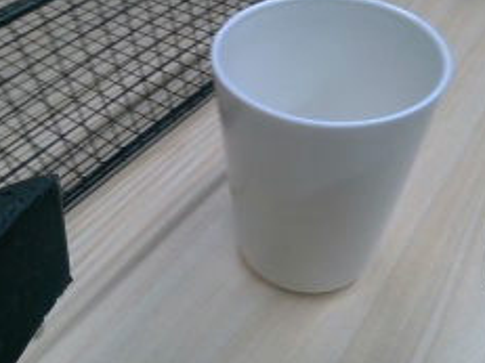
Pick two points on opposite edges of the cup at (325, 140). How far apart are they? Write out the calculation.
Actual size ≈ 6.5 cm
Endpoints: (217, 93), (405, 176)
Apparent size = sqrt((405 - 217)^2 + (176 - 93)^2) = 206 px
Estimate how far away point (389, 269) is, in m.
0.200
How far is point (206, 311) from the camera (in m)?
0.190
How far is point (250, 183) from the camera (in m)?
0.152
